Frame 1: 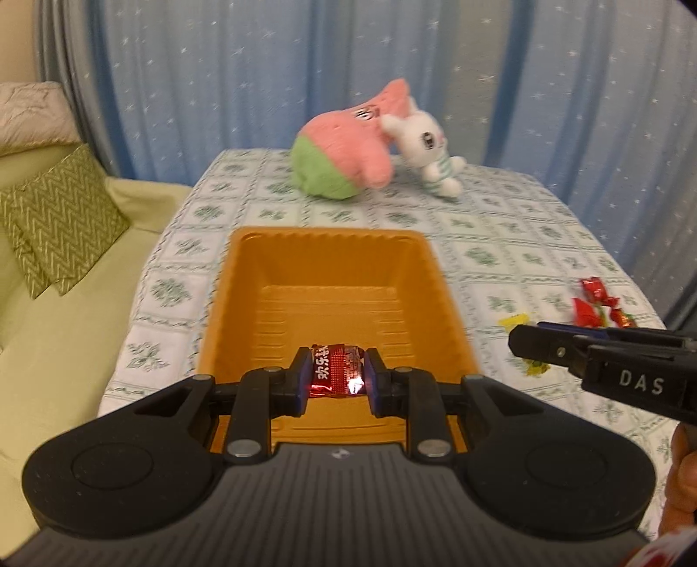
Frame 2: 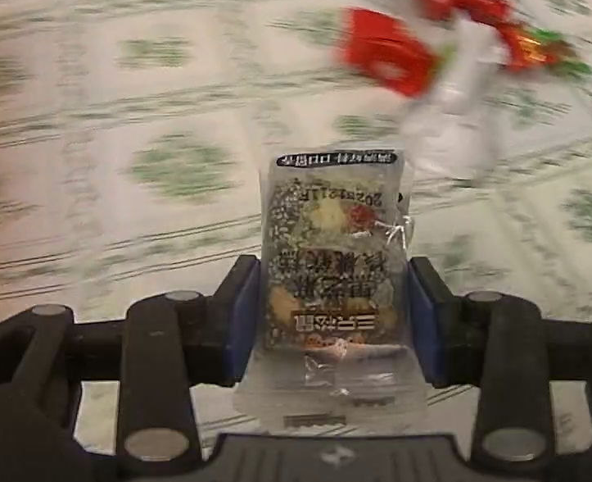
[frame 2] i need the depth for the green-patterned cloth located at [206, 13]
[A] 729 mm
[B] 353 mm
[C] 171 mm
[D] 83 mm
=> [B]
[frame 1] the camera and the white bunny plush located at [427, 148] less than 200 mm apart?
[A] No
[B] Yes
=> [A]
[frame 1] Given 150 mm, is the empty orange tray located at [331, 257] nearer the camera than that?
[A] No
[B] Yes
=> [A]
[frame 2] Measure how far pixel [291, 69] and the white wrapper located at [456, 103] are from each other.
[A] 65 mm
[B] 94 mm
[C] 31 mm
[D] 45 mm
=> [B]
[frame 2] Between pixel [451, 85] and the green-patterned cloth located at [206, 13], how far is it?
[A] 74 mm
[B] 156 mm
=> [B]
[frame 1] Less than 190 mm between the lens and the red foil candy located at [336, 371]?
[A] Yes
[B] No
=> [A]
